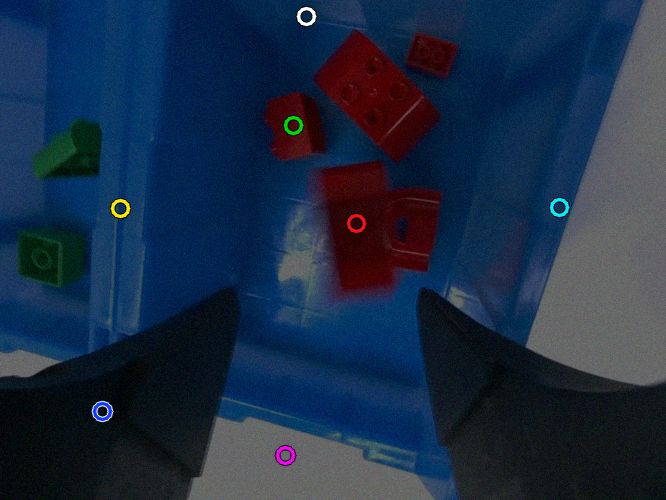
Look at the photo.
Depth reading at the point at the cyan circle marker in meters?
About 0.13 m.
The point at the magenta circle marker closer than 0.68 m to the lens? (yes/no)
Yes.
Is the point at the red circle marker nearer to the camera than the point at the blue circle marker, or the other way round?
The closer one is the point at the blue circle marker.
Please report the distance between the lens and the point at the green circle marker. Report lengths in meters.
I'd say 0.21 m.
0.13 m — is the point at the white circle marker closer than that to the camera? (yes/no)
No.
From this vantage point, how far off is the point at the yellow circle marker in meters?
Somewhere near 0.15 m.
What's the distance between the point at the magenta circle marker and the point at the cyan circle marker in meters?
Just about 0.26 m.
